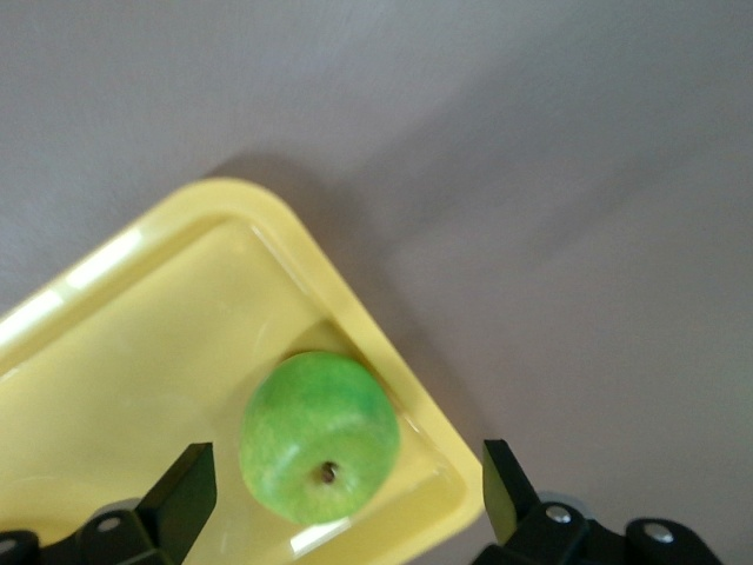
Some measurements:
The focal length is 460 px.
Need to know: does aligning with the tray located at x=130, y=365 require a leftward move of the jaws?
yes
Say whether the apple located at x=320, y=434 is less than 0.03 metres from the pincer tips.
no
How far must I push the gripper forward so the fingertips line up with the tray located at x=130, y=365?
~8.7 centimetres
